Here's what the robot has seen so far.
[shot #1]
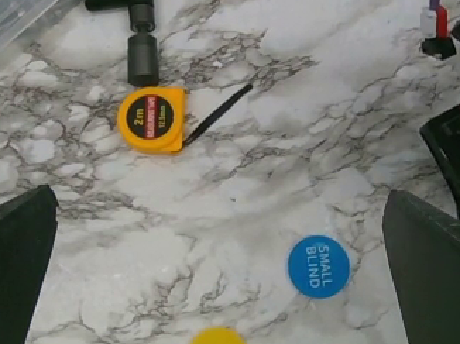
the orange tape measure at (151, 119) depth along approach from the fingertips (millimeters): 228
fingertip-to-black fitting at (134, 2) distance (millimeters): 387
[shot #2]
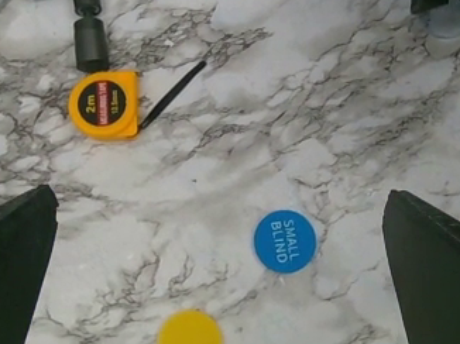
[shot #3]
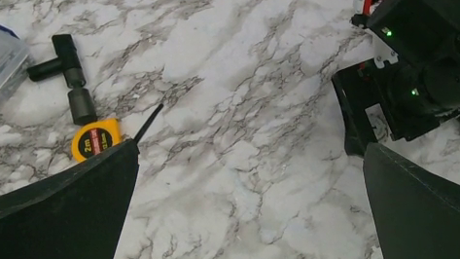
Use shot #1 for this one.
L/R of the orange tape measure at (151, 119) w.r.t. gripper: left
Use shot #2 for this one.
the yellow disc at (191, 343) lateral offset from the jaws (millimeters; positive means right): -33
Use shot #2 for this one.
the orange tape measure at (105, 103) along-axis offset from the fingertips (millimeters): 229
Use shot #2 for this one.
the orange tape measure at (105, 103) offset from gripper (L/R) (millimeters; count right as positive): -106
